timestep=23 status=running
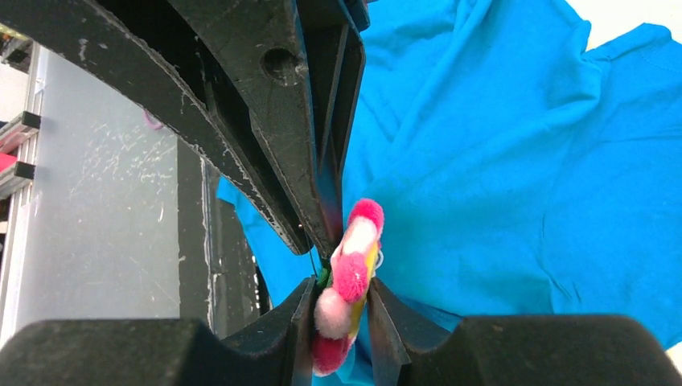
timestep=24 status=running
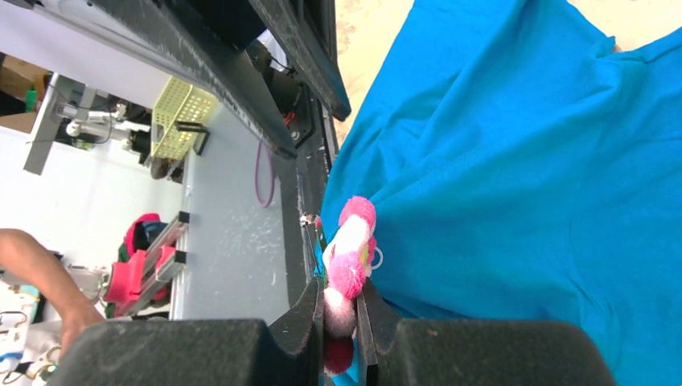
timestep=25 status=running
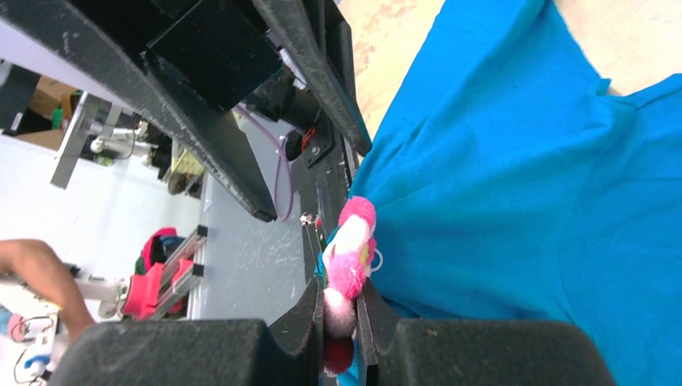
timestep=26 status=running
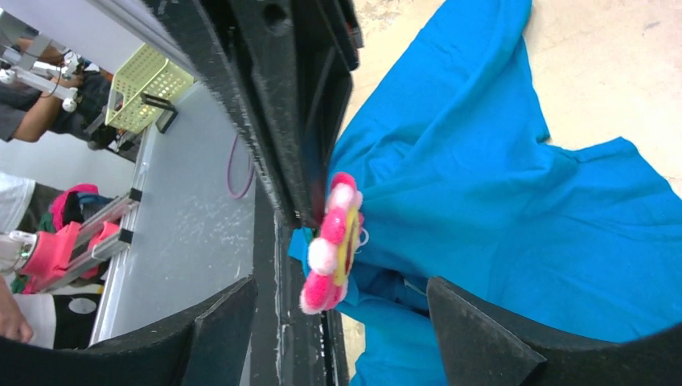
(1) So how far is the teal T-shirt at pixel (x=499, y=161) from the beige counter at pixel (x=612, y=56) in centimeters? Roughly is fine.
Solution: I'd say 14 cm.
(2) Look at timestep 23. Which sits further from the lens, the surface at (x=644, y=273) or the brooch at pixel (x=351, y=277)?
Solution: The surface at (x=644, y=273) is farther.
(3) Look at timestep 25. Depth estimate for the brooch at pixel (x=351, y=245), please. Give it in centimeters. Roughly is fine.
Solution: Its depth is about 12 cm.
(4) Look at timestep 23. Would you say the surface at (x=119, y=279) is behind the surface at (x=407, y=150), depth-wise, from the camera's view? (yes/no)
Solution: Yes
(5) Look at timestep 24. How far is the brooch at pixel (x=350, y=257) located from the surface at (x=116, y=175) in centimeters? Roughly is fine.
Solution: 325 cm or so.
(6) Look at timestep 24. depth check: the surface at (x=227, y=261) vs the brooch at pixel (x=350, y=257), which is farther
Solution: It's the surface at (x=227, y=261).
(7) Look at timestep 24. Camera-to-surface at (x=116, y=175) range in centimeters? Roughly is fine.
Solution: 278 cm, roughly.
